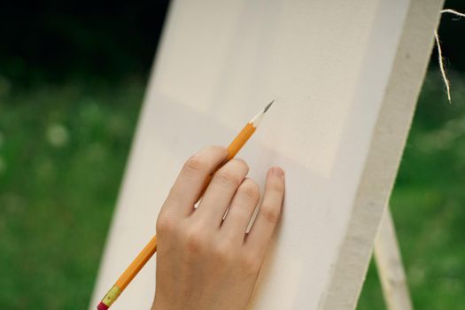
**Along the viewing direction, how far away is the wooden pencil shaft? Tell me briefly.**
About 63.6 cm from the camera.

